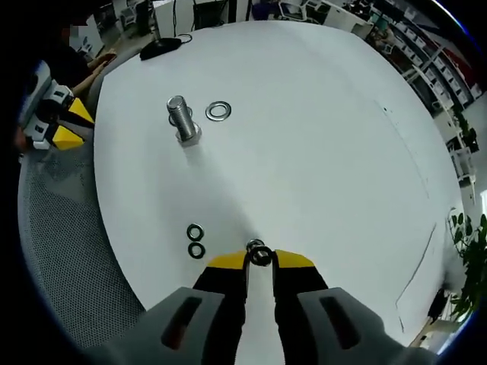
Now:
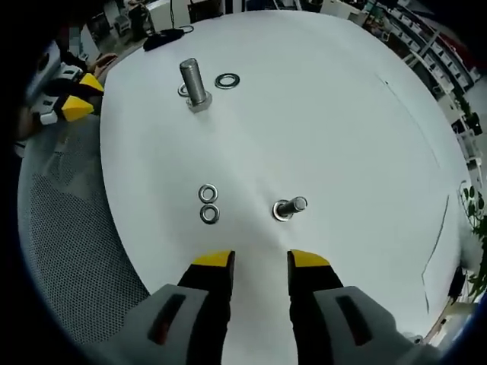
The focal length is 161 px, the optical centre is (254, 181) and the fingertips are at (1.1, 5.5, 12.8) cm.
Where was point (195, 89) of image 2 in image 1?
[185, 126]
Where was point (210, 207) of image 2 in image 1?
[196, 244]
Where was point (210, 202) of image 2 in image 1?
[197, 240]
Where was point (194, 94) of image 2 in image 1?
[183, 130]
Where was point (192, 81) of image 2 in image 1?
[180, 120]
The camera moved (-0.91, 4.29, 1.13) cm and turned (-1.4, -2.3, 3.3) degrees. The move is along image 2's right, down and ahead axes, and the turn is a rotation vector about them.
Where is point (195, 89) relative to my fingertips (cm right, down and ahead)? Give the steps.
Same point in image 1: (185, 126)
Lens distortion: too large to triangulate
Estimated depth ~ 15.2 cm
Right of the camera ~ -6.6 cm
Down from the camera ~ -10.5 cm
From the fingertips = (right, down, depth) - fingertips = (-6.6, -10.5, 15.2) - (1.1, 5.5, 12.8) = (-7.7, -16.0, 2.4) cm
Between the fingers? no
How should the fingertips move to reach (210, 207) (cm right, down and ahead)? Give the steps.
Same point in image 1: (196, 244)
Lens distortion: too large to triangulate
Estimated depth ~ 15.2 cm
Right of the camera ~ -4.3 cm
Down from the camera ~ 2.6 cm
From the fingertips = (right, down, depth) - fingertips = (-4.3, 2.6, 15.2) - (1.1, 5.5, 12.8) = (-5.4, -2.9, 2.4) cm
Between the fingers? no
